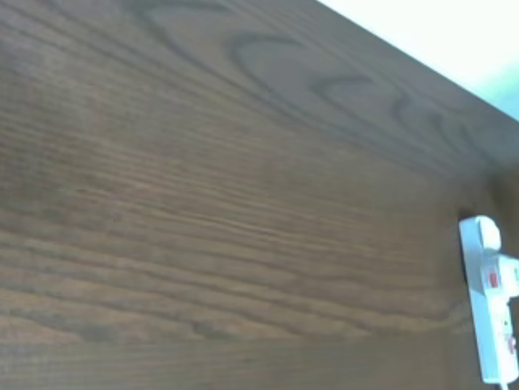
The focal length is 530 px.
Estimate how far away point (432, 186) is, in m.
0.652
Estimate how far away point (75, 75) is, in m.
0.348
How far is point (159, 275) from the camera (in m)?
0.363
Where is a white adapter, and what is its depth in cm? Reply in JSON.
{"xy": [497, 279], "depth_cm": 62.6}
